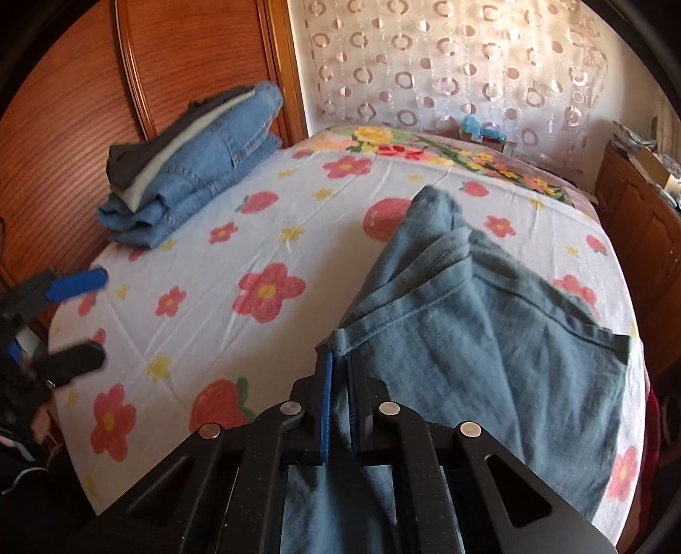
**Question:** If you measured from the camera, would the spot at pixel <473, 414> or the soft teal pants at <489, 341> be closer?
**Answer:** the spot at pixel <473, 414>

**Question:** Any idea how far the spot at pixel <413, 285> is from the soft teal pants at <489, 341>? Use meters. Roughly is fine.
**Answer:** ~0.05 m

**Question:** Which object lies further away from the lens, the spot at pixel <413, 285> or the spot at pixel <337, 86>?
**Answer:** the spot at pixel <337, 86>

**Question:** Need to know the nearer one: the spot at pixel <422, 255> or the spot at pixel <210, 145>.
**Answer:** the spot at pixel <422, 255>

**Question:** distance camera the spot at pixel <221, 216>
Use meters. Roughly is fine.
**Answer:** ~0.25 m

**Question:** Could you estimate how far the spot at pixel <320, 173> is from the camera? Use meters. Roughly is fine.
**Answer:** ~0.29 m

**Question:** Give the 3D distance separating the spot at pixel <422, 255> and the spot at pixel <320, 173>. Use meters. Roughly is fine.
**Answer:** ~0.19 m

